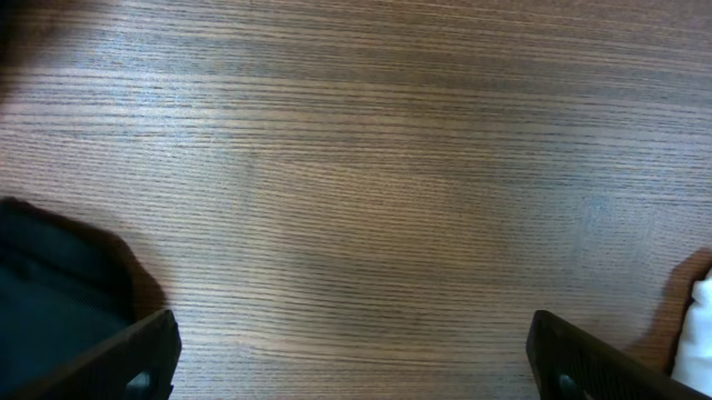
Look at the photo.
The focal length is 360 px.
Operator: Robot, how far forward along the gripper's pointing direction is the white garment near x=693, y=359 from your fingertips (cm)? Answer in JSON.
Robot: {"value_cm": 6.7}
Operator: Which way should you move, and how far in each direction, so you point directly at the white garment (cm)? Answer in JSON. Positive means right and down.
Robot: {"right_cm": 18.3, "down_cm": 9.1}
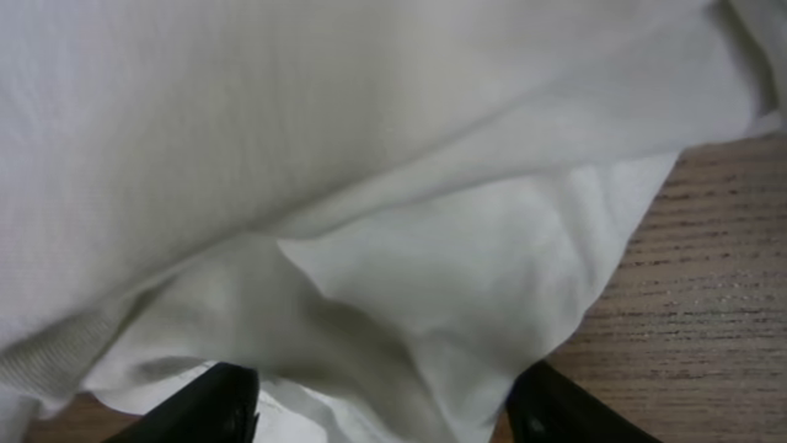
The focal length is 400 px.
Operator: Which way should you move, and how far in each direction, so you point directly at the white garment near x=326, y=188 (cm)? Answer in JSON. Positive means right and down.
Robot: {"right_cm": -1.3, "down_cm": -4.3}
